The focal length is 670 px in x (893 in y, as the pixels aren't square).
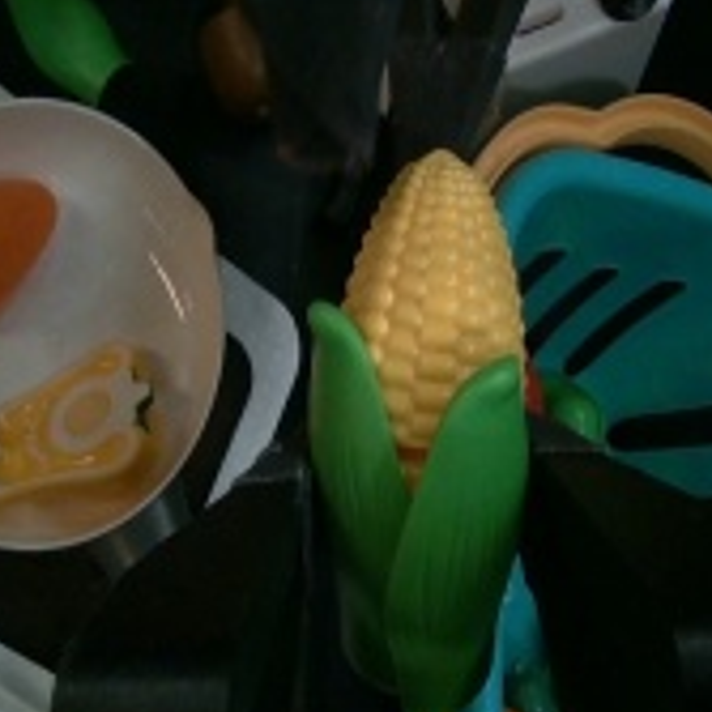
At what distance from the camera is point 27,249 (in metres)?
0.224

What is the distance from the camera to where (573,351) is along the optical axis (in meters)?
0.323

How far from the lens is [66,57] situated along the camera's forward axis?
27.1 centimetres

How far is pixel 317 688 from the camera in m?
0.274

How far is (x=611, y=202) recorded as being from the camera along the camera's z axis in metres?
0.230

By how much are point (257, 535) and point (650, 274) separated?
0.227 m

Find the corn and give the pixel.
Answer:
[437,313]

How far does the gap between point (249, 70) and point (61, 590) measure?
0.535 ft

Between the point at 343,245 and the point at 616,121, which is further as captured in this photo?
the point at 343,245

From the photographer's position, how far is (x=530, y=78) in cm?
24.5

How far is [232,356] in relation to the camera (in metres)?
0.268

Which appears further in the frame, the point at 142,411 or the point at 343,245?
the point at 343,245

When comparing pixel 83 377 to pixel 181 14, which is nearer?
pixel 83 377

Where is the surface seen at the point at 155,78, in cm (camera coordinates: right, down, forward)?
(-8.4, -8.8, 28.6)

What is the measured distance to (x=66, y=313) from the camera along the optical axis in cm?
23.8

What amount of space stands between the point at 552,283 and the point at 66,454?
0.191 metres

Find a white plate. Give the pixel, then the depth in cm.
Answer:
[27, 296], 23.2 cm

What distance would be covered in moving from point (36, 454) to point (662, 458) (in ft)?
0.882

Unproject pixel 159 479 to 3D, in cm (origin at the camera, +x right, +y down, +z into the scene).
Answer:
(-6.2, 2.9, 21.4)
